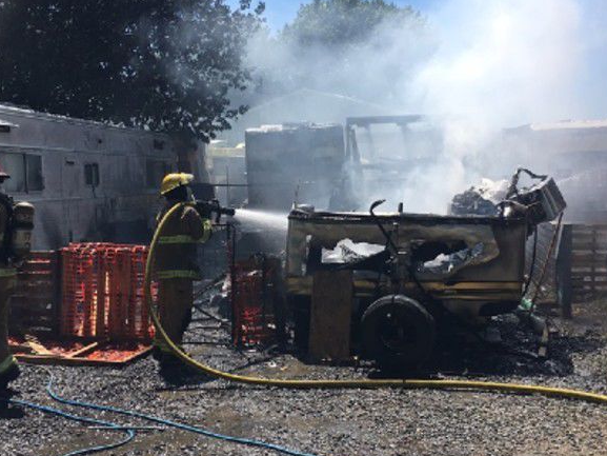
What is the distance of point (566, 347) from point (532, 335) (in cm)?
54

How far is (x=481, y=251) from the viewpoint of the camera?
692cm

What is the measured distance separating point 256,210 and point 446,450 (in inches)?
443

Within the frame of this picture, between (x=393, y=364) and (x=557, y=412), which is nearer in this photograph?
(x=557, y=412)

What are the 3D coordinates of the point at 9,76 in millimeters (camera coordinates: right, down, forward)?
(-6772, -3494, 15761)

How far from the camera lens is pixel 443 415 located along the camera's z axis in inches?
209

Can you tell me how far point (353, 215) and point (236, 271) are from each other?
5.85 feet

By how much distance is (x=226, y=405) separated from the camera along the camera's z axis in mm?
5627

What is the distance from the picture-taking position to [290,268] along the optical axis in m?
7.15

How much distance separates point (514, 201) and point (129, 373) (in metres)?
4.21

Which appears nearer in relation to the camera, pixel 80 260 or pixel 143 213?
pixel 80 260

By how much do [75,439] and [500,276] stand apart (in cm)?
423

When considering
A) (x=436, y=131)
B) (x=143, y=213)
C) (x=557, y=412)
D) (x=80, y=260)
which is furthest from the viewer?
(x=436, y=131)

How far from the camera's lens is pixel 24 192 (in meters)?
9.48

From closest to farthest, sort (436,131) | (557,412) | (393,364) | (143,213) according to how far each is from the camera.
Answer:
(557,412) → (393,364) → (143,213) → (436,131)

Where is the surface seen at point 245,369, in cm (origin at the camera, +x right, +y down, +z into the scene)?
(-56, 137, 677)

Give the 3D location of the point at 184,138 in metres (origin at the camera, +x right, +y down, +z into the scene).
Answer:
(-2.92, -2.19, 16.91)

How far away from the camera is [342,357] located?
6893 millimetres

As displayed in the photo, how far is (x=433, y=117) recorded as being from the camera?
1620 cm

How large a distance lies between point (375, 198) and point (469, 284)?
7.91 metres

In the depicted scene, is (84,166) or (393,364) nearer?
(393,364)

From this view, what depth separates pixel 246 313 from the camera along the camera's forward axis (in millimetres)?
7921

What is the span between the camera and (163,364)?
6.69 metres
